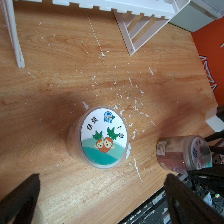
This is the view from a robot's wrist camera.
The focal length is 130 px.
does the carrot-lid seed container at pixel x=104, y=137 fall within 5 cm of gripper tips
no
